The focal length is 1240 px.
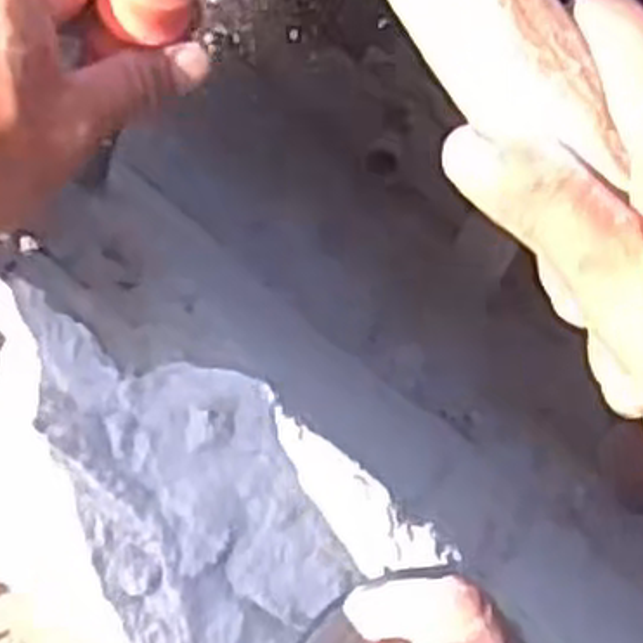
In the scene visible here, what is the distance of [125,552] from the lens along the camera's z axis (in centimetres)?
47.2

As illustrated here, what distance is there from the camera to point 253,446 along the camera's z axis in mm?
457

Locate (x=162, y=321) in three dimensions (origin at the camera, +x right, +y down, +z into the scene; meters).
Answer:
(-0.060, 0.000, 0.482)

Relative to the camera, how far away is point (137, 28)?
41.4 centimetres

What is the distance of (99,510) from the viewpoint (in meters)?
0.47

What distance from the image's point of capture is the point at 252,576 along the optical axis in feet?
1.54

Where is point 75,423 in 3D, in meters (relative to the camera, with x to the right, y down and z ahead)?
(-0.088, 0.036, 0.461)

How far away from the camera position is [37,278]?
18.20 inches

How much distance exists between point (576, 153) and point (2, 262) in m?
0.25

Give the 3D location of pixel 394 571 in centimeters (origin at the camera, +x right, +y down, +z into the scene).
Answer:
(2.7, 9.1, 46.1)

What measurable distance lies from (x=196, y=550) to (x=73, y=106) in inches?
6.67

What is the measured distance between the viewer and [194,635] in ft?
1.55

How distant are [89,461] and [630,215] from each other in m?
0.26

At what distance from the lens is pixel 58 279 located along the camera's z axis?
1.543 ft

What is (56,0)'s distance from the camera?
406 mm

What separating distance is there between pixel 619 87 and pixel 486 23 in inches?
1.38
